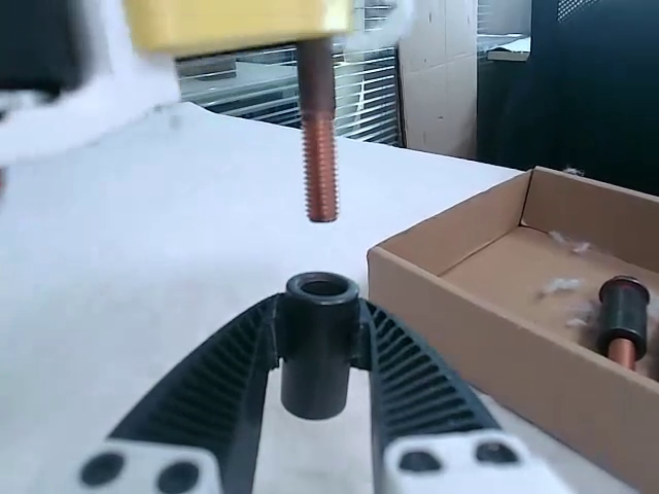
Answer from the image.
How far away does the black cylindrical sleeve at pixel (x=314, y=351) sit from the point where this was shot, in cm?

11.9 cm

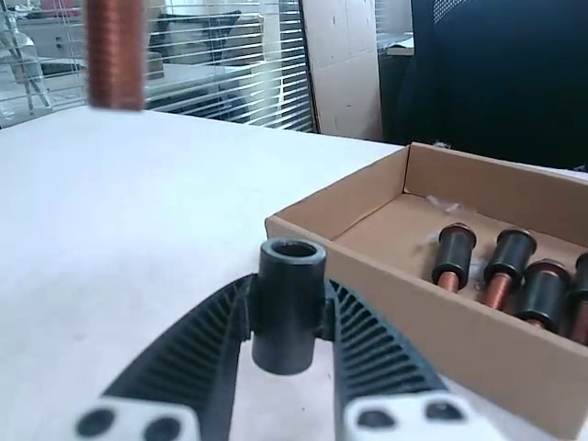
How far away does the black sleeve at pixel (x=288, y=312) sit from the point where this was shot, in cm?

12.1 cm

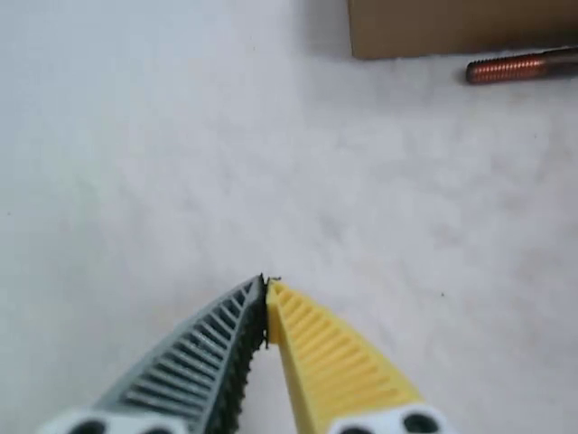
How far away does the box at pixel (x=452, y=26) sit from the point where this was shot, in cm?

19.4 cm

